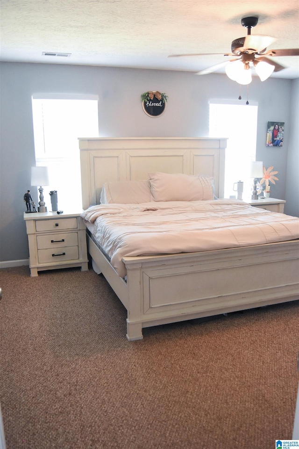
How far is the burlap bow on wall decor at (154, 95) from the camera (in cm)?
439.5
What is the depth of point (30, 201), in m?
3.988
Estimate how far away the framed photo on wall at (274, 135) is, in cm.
516.4
